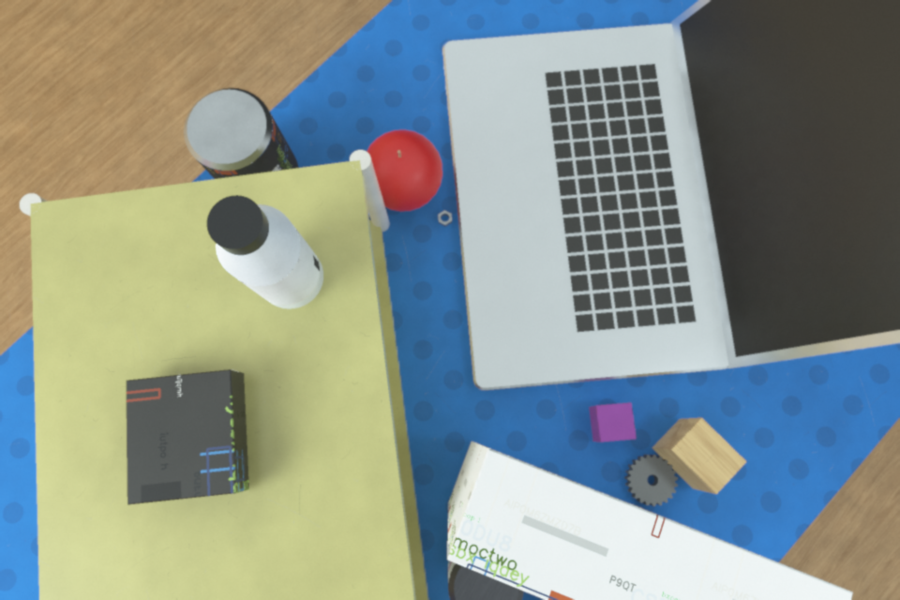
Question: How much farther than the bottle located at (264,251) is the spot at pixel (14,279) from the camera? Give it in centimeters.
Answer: 120.3

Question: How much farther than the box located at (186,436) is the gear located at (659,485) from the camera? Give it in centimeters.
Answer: 16.5

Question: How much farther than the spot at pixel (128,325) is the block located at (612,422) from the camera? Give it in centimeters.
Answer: 11.1

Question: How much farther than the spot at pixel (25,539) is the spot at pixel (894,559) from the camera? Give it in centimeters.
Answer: 85.8

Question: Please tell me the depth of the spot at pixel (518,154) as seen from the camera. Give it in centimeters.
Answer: 66.0

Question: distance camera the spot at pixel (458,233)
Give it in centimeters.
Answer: 65.7

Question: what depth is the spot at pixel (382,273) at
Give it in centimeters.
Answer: 63.3

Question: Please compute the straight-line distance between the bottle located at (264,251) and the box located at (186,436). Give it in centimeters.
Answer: 14.5

